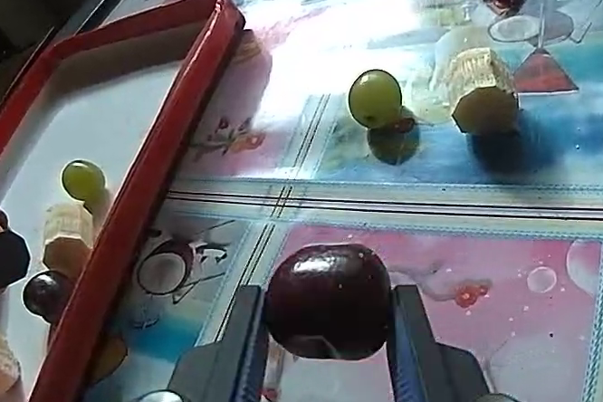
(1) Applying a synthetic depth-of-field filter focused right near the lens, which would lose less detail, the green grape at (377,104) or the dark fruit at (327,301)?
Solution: the dark fruit
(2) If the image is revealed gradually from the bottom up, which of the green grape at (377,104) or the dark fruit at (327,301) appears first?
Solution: the dark fruit
